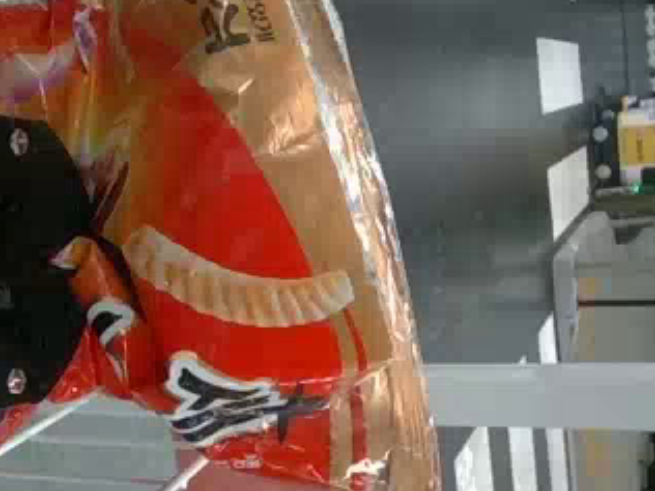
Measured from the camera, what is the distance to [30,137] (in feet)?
0.488

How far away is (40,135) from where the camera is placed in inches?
5.97

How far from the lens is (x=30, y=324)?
0.484ft

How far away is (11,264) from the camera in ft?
0.475

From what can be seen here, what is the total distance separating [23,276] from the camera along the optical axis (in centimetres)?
14.7

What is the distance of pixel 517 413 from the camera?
9.92 inches

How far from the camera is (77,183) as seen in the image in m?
0.153

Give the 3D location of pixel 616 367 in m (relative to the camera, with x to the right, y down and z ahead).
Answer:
(0.088, 0.037, 0.244)

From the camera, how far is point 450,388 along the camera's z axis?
0.841 feet

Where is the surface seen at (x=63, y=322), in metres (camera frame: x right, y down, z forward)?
(-0.048, 0.014, 0.152)

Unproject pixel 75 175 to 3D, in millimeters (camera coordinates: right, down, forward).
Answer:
(-46, -13, 152)

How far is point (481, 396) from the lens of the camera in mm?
253
